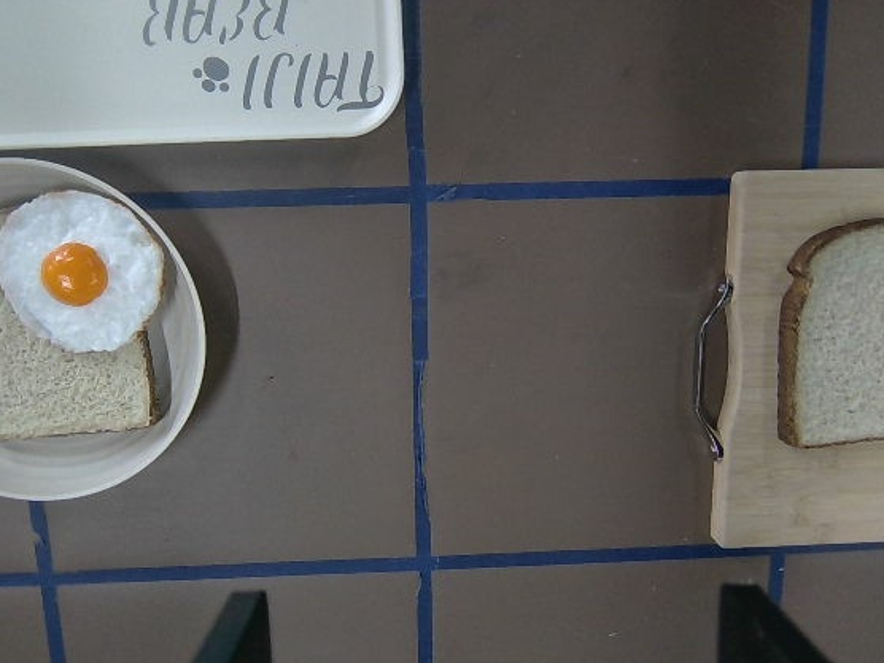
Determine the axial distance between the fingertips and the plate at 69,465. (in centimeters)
approximately 29.1 cm
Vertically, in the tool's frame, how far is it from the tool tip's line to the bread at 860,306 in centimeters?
up 5.1 cm
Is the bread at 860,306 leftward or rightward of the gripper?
right
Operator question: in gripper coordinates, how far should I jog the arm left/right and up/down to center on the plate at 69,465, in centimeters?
left 23.8 cm / down 4.8 cm
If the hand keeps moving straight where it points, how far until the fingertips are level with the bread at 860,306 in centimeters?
approximately 28.6 cm
